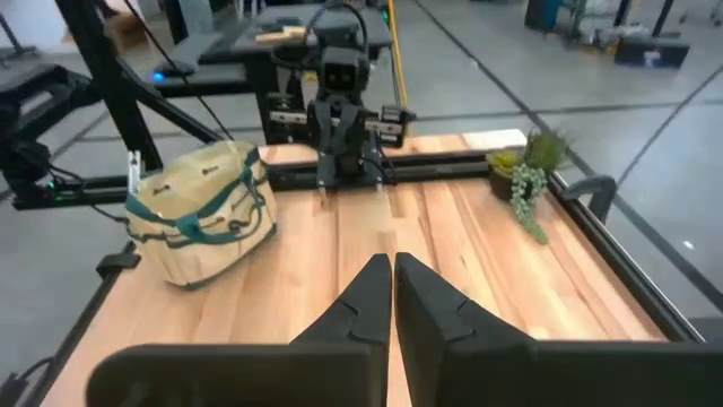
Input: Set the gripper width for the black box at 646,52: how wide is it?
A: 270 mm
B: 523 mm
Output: A
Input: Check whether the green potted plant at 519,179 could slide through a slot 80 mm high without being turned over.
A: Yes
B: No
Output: B
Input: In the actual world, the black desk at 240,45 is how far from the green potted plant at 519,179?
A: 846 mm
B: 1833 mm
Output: A
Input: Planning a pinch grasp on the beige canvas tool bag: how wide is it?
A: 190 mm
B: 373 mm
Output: A
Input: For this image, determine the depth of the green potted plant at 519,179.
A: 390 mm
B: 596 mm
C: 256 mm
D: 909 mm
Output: B
